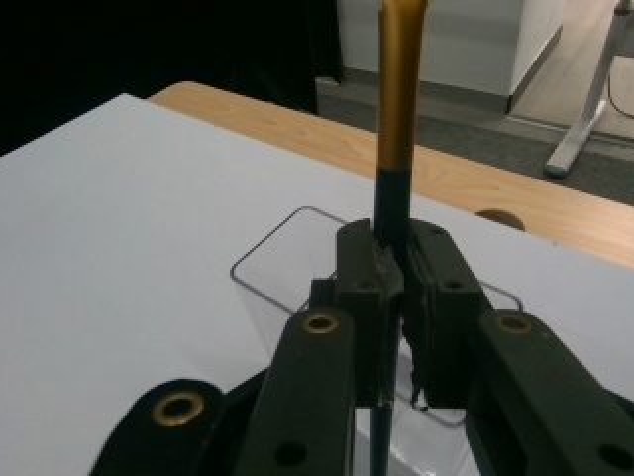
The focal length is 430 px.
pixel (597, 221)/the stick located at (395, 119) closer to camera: the stick located at (395, 119)
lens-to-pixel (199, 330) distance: 32cm
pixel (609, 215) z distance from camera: 36cm
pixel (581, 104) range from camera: 162cm
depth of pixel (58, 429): 29cm
